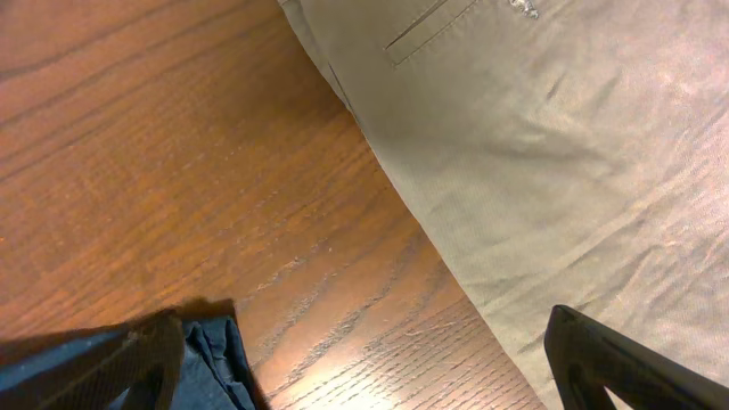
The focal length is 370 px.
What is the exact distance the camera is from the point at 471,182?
0.622ft

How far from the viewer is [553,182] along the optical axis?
0.19 m

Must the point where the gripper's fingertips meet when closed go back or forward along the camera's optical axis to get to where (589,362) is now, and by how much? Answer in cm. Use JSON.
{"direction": "back", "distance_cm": 1.8}

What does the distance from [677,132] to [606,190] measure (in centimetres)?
4.4

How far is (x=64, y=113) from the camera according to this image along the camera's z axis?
0.21 metres

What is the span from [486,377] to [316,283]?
0.356 feet

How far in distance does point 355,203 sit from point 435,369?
10.3 cm

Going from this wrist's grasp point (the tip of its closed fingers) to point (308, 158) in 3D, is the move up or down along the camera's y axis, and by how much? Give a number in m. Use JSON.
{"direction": "up", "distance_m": 0.060}

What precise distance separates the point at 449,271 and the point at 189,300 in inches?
5.86

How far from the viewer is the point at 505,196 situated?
188 mm

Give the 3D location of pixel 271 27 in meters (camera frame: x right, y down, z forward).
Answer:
(-0.051, -0.101, 0.211)

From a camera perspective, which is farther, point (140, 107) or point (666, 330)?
point (140, 107)

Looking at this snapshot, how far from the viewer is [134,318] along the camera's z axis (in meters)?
0.21

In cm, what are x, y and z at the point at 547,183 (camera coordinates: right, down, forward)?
(9.4, -1.0, 18.7)

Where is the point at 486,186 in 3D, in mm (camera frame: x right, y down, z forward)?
(64, -9, 189)

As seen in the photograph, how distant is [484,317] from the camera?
0.19 m

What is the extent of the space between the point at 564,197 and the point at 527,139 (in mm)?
35

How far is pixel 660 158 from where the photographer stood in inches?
7.21

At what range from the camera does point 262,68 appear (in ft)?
0.69

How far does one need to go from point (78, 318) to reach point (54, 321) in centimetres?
1.5

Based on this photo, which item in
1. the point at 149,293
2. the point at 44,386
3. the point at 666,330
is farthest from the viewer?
the point at 149,293

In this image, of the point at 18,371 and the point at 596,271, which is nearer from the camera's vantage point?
the point at 596,271

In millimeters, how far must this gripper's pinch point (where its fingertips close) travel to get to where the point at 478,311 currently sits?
116

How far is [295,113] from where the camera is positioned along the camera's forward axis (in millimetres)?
210

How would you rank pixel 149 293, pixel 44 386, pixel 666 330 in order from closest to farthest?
pixel 44 386
pixel 666 330
pixel 149 293

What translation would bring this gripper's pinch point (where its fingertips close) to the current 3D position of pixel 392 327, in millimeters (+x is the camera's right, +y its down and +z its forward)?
(18, 34, 112)

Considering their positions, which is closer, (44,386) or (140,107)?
(44,386)
